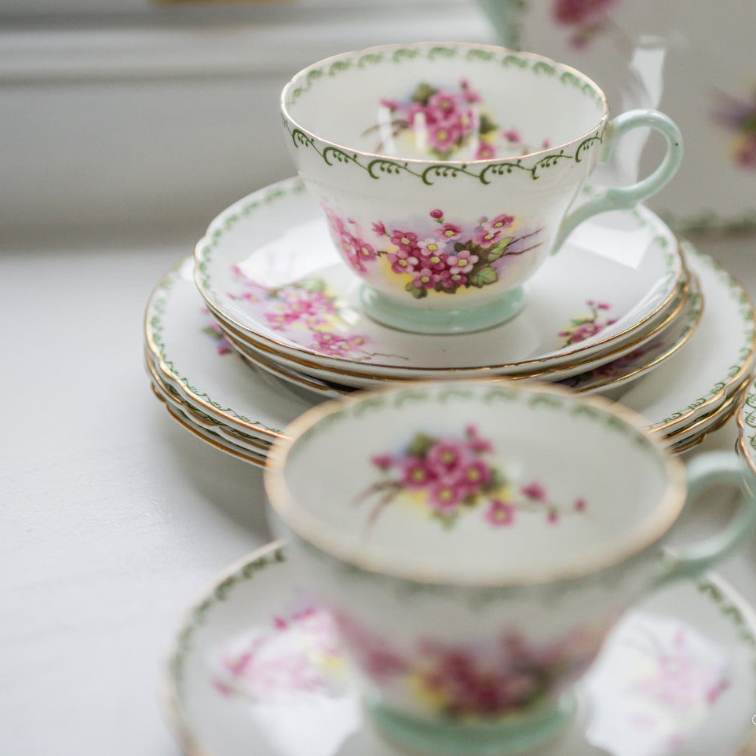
<question>Estimate, in the real 3D scene, the distance from the teacup at (x=455, y=173) to point (x=559, y=418). (Unit: centimeters) Reply in plain English.</question>
<answer>Estimated: 9.1 centimeters.</answer>
<question>Quick one: how much further out is the teacup at (x=455, y=173) than point (x=418, y=449), in centimeters? Reply in plain English.</question>
<answer>That's about 6.1 centimeters.</answer>
<question>Please verify whether the lens is less than 20 centimeters from point (x=352, y=378).</question>
<answer>No.</answer>
<question>Point (x=559, y=418) closer than point (x=389, y=128)?</question>
<answer>Yes.</answer>
